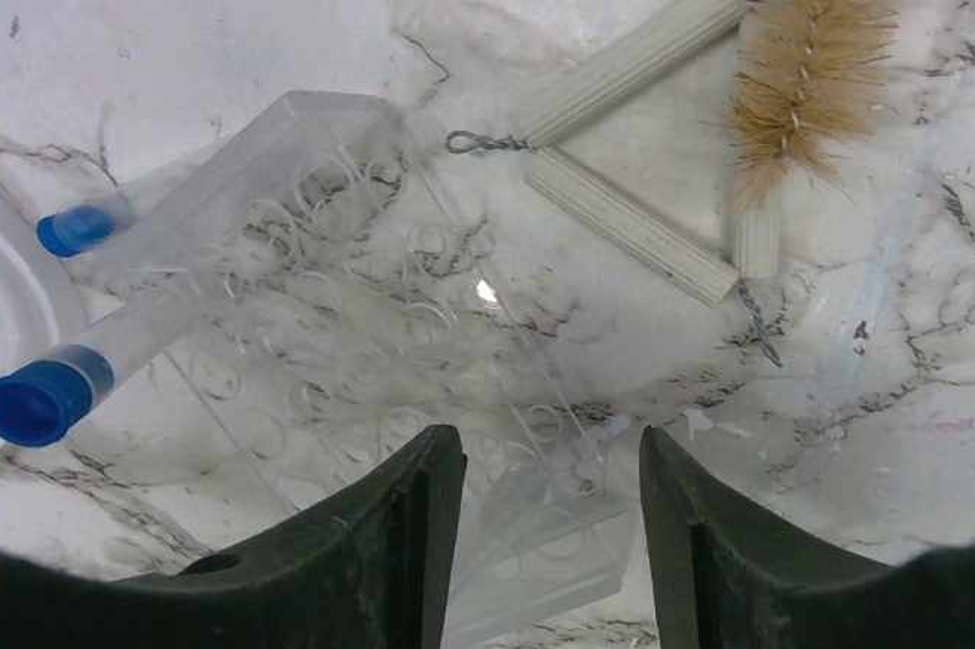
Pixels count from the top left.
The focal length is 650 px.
> From the camera's view, does the white lid add to the count of things on the gripper's right side?
A: yes B: no
B
> If they were exactly equal in size, which would fill more of the frame: the blue cap located at x=36, y=401 or the white lid?
A: the white lid B: the blue cap
B
> If they were exactly equal in size, which would fill less of the frame: the blue cap located at x=36, y=401 or the white lid?
A: the white lid B: the blue cap
A
